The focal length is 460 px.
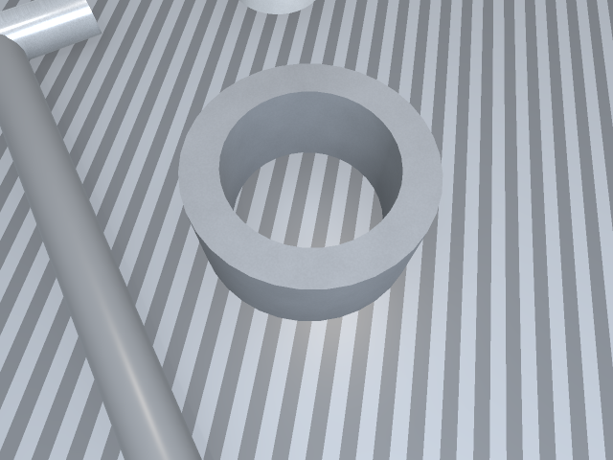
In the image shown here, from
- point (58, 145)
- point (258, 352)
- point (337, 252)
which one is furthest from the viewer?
point (58, 145)

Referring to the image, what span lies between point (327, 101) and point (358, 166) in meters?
0.044

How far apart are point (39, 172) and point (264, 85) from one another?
11.1 centimetres

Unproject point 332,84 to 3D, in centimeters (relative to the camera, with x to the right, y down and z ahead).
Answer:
(1.2, -6.6, 21.0)

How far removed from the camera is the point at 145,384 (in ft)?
0.582

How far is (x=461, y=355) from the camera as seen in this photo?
0.684ft

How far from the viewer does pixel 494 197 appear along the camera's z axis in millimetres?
243

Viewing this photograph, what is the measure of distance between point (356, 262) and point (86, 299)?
0.363 feet

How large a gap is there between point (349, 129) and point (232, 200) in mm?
67

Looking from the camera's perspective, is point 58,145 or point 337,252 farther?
point 58,145

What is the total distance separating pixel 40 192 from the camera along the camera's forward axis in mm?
209

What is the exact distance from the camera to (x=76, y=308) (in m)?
0.190

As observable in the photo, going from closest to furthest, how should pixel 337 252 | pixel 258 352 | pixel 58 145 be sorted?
pixel 337 252, pixel 258 352, pixel 58 145

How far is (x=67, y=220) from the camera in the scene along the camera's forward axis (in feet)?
0.668

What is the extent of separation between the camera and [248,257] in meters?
0.174

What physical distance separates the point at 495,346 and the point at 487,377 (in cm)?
1.5

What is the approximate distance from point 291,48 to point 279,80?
84 millimetres

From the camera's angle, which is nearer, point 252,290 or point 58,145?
point 252,290

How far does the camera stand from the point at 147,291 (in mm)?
217

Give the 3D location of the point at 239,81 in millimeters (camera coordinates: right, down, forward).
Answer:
(-30, -67, 210)

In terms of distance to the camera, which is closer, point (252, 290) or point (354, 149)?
point (252, 290)

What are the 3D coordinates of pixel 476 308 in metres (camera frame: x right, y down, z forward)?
(0.080, 0.037, 0.218)

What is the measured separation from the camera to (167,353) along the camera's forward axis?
0.675 ft
